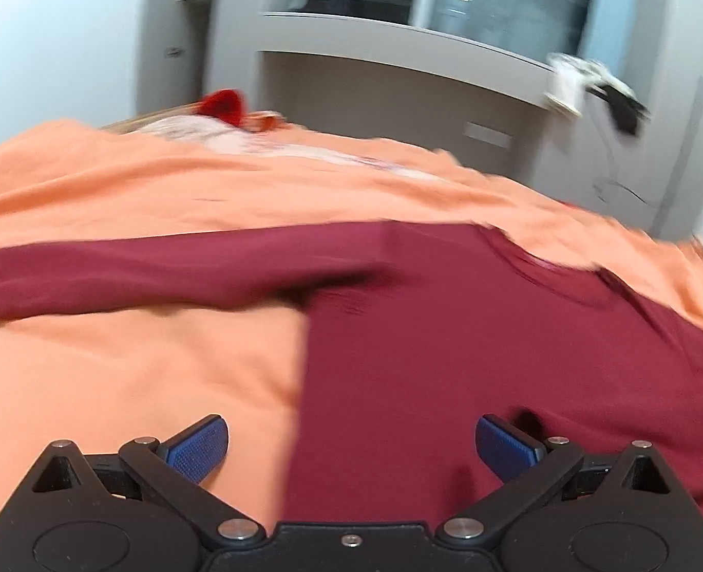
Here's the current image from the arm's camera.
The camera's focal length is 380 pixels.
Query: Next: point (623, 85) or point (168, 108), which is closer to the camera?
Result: point (623, 85)
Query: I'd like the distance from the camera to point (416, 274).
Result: about 0.32 m
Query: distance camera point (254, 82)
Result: about 1.62 m
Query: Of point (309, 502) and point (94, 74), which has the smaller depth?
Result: point (309, 502)
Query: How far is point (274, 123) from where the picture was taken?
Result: about 1.16 m
